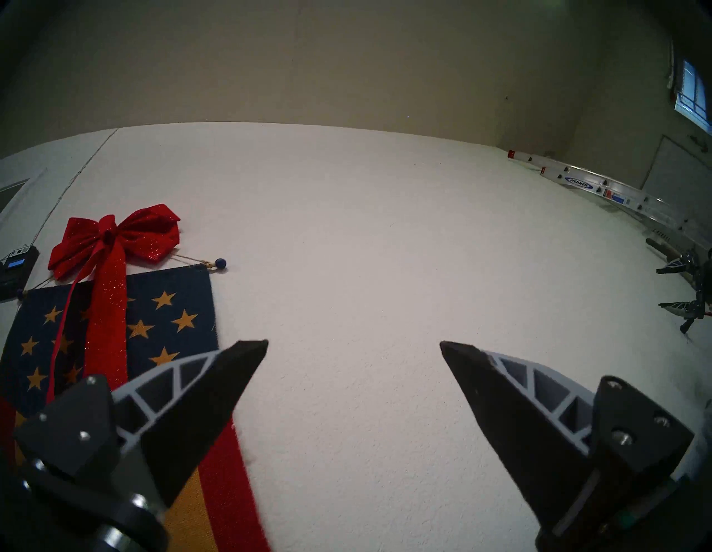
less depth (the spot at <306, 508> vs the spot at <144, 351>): The spot at <306, 508>.
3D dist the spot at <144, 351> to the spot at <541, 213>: 137 centimeters.
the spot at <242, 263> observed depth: 49 centimeters.
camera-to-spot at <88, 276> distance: 37 centimeters.
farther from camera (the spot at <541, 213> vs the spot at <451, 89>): The spot at <451, 89>.
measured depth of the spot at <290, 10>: 118 centimeters.
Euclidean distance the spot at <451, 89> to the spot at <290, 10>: 131 centimeters.
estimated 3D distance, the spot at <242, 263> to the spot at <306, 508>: 39 centimeters.
